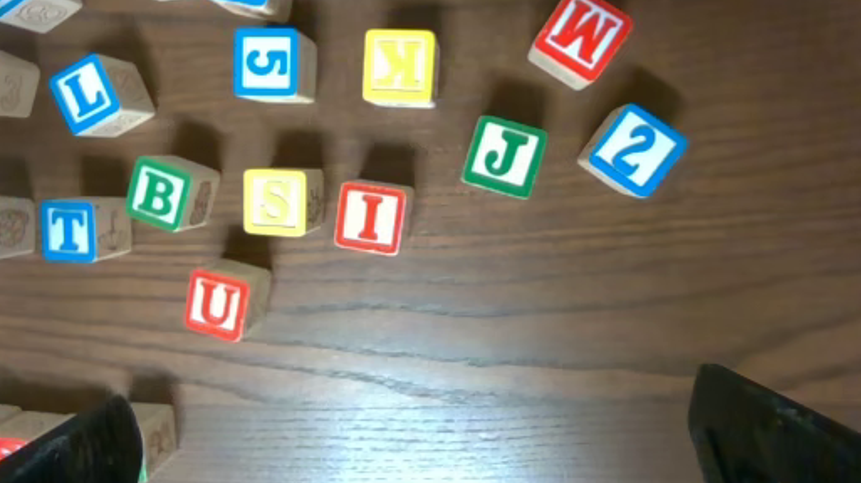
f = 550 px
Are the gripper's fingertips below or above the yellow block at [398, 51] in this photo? Below
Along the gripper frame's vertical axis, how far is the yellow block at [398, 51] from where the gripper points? Up by 43 millimetres
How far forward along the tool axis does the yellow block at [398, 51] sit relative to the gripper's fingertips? Approximately 173 millimetres
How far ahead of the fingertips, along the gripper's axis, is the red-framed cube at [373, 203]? Approximately 155 millimetres
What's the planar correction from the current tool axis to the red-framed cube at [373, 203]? Left by 11 millimetres, then down by 21 millimetres
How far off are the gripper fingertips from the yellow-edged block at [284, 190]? Approximately 172 millimetres
